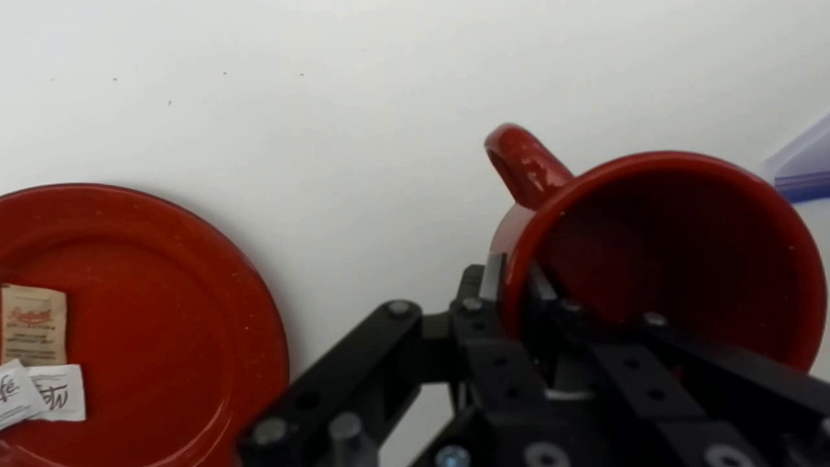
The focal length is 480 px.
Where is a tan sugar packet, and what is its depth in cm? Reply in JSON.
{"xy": [33, 305], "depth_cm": 32.5}
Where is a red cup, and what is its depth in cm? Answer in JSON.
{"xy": [664, 234], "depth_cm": 20.6}
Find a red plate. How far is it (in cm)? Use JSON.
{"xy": [177, 347], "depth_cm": 34.2}
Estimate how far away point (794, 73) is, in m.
0.380
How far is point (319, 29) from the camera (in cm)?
33.2
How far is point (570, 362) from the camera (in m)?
0.112
